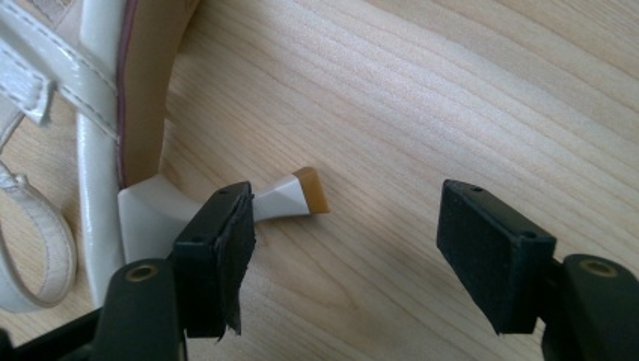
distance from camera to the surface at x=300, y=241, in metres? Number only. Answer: 0.123
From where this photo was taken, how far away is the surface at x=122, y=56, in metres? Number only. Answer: 0.074
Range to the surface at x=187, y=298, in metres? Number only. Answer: 0.066
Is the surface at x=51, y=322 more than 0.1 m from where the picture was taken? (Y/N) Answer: Y
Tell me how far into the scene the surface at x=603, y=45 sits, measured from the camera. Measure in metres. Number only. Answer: 0.125
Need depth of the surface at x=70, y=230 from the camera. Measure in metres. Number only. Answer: 0.122
